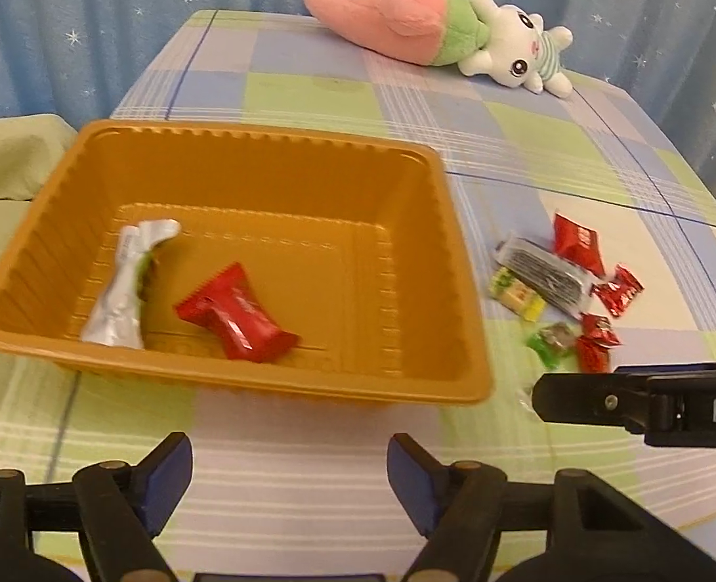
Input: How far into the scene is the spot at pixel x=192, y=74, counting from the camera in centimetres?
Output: 51.7 centimeters
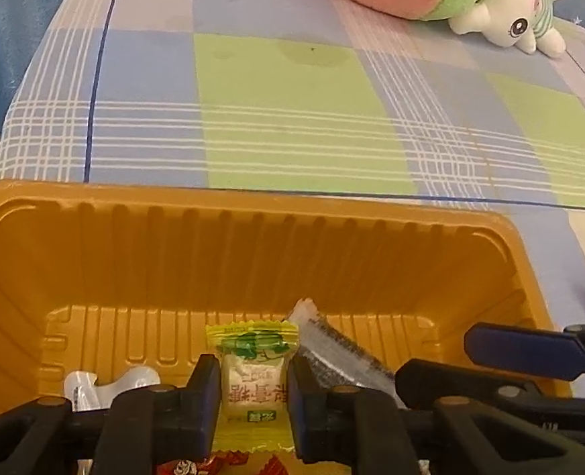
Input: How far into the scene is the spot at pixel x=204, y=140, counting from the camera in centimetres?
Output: 32.5 centimeters
